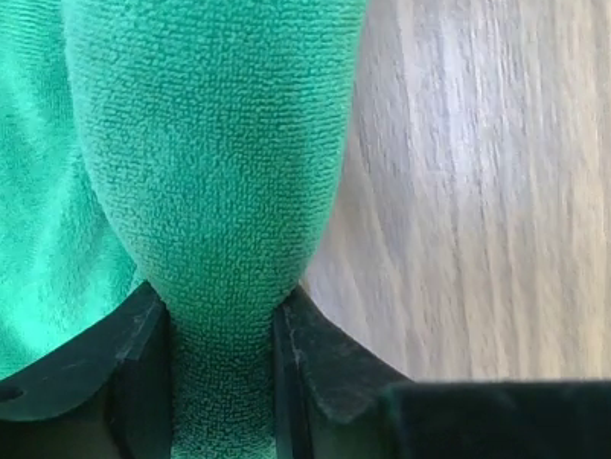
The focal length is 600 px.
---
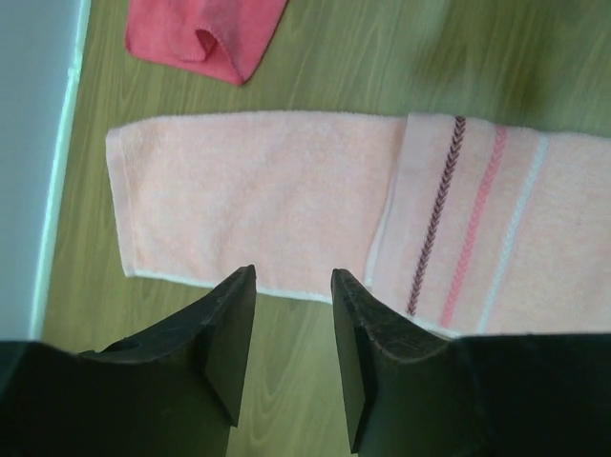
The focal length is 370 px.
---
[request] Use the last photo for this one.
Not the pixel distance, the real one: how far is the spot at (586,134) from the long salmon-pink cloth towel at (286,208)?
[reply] Looks like 24.4 cm.
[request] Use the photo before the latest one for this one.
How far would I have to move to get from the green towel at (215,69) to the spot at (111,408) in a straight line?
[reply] They're about 5.4 cm apart.
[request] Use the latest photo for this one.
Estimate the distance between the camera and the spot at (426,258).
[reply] That's 31.7 cm.
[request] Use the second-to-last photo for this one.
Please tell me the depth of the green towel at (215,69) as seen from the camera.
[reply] Estimated at 9.5 cm.
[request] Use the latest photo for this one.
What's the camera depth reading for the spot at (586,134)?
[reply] It's about 27.5 cm away.
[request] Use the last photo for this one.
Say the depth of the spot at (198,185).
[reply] It's 37.5 cm away.
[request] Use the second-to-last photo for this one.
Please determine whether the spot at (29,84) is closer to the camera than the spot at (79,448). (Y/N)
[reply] N.
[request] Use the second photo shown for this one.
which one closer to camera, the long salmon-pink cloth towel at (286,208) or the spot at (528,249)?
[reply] That would be the spot at (528,249).
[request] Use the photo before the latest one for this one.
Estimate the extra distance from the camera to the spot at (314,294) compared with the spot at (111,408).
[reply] 10.2 cm farther.
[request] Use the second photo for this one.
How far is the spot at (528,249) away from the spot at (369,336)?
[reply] It comes to 26.2 cm.
